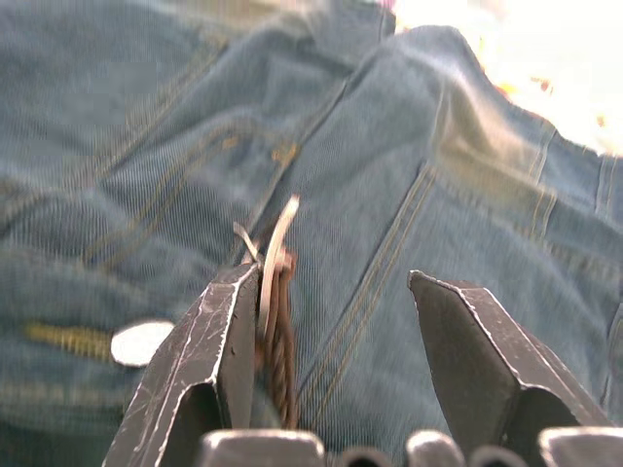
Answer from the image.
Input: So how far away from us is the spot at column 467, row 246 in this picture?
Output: Looks like 0.222 m.
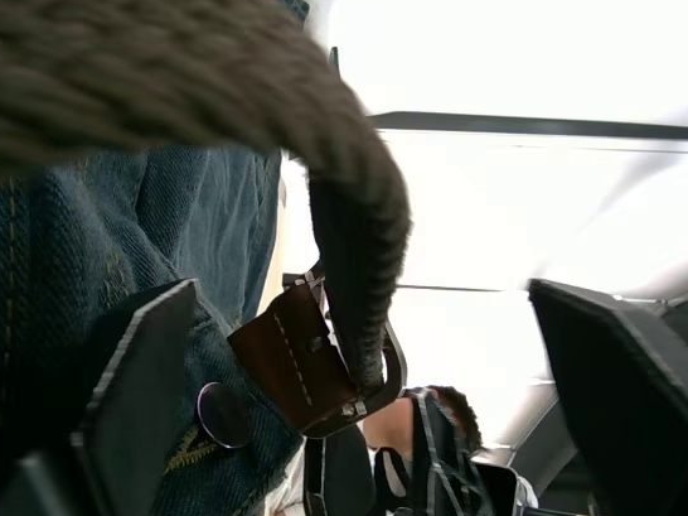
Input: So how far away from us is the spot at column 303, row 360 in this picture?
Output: Looks like 0.134 m.
